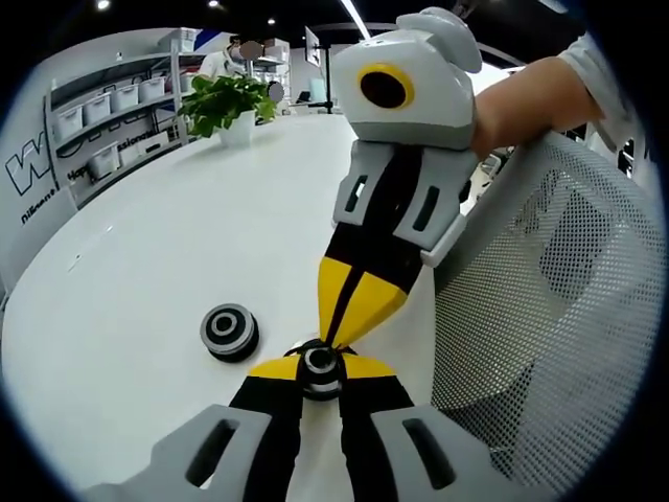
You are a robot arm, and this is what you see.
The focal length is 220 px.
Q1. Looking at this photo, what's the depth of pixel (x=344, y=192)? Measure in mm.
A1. 136 millimetres

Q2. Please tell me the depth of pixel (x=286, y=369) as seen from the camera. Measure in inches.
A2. 3.6 inches

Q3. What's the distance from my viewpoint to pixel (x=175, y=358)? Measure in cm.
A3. 13.0 centimetres

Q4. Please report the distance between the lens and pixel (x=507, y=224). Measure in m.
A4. 0.159 metres

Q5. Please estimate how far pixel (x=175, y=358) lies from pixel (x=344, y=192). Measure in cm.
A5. 18.0 centimetres

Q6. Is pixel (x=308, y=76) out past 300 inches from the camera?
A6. Nope

